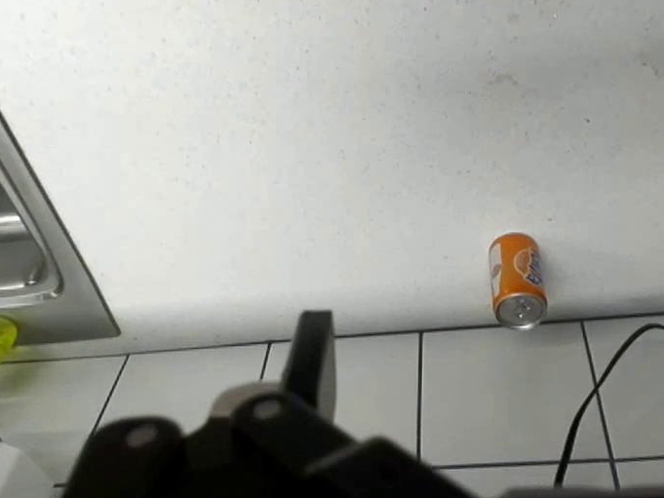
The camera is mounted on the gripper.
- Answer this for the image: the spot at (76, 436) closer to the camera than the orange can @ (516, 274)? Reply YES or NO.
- NO
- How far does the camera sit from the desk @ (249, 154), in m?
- ~0.767 meters
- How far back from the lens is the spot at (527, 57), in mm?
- ~653 millimeters
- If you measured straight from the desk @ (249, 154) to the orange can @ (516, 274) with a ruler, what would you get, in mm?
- ~308 millimeters
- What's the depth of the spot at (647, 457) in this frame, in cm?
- ~68.3 centimeters
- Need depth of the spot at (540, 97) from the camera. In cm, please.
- ~67.6 centimeters
